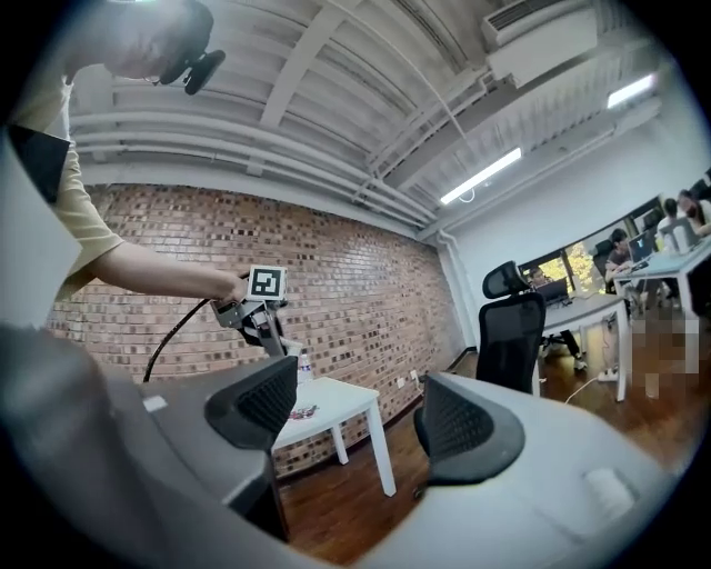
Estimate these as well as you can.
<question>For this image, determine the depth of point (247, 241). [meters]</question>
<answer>About 1.17m</answer>
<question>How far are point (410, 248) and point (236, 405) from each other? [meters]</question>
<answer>About 2.93m</answer>
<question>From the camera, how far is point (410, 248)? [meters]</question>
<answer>About 2.76m</answer>
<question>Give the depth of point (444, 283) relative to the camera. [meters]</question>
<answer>About 3.17m</answer>
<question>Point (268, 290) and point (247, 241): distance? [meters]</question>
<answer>About 1.18m</answer>
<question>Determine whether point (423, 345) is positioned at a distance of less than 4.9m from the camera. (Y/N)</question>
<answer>Y</answer>
